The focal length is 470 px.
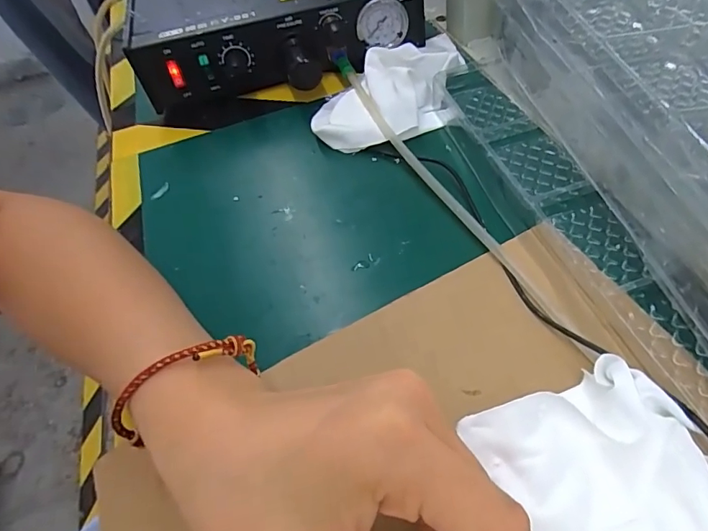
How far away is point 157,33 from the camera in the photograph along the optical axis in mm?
357

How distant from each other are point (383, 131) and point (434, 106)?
0.06 meters

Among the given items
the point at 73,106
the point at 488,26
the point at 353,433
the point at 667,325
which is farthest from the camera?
the point at 73,106

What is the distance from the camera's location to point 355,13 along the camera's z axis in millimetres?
368

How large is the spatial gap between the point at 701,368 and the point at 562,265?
0.08 metres

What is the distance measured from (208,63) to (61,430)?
1.02 meters

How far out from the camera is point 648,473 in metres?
0.17

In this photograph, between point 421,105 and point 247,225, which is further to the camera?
point 421,105

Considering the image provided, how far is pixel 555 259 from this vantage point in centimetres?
25.4

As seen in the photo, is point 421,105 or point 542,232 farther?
point 421,105

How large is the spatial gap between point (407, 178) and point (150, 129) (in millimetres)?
220

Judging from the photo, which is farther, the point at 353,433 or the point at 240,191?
the point at 240,191

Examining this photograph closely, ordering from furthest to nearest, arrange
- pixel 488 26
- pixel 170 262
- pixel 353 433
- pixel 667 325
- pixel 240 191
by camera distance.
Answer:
pixel 488 26
pixel 240 191
pixel 170 262
pixel 667 325
pixel 353 433

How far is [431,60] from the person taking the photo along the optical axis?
1.168 ft

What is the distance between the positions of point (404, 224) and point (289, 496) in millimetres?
184

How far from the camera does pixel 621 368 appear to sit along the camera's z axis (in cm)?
18.6

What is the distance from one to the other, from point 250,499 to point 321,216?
0.19 meters

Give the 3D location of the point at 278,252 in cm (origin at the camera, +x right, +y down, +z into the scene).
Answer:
(-4.6, -0.9, 29.8)

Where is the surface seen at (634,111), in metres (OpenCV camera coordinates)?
(0.146, -0.080, 0.224)

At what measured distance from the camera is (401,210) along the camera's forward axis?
300 millimetres

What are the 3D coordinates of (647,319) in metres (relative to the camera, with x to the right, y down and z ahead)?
(0.148, 0.027, 0.226)

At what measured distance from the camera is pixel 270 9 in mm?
368

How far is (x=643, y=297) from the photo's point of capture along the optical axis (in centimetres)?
23.2
